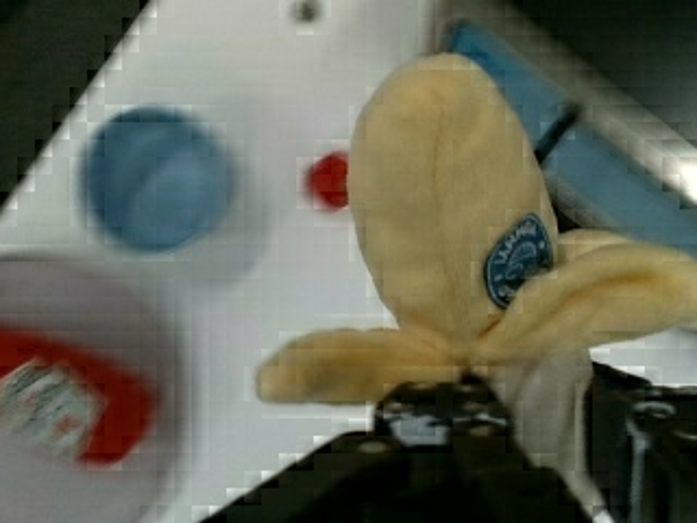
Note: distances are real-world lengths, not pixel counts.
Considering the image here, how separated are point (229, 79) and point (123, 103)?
88mm

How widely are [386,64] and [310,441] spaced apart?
31.4 centimetres

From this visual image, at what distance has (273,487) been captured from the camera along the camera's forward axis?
0.318ft

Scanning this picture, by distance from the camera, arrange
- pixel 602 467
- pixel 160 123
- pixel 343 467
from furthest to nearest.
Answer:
1. pixel 160 123
2. pixel 602 467
3. pixel 343 467

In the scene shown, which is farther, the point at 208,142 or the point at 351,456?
the point at 208,142

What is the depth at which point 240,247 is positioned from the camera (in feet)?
1.81

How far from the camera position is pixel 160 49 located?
1.820 ft

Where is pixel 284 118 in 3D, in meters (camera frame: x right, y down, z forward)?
(-0.052, -0.117, 0.551)

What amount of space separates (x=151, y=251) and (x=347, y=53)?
22.5cm

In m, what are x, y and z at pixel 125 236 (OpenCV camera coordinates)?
(-0.174, -0.020, 0.538)

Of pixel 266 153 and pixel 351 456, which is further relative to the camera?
pixel 266 153

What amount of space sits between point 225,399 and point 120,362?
0.290 ft

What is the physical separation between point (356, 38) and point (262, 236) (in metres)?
0.18

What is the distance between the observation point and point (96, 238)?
557mm

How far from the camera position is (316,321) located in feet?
1.81

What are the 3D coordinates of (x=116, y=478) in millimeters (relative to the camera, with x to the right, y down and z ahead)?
(-187, 175, 558)

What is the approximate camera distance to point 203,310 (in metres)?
0.55

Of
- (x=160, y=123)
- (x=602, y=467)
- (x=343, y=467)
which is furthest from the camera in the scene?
(x=160, y=123)

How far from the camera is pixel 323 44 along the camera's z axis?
0.55 meters

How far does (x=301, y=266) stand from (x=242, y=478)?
0.18m

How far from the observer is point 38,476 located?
56.0cm

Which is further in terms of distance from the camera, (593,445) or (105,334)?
(105,334)

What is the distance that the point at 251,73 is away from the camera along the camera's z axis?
1.818ft
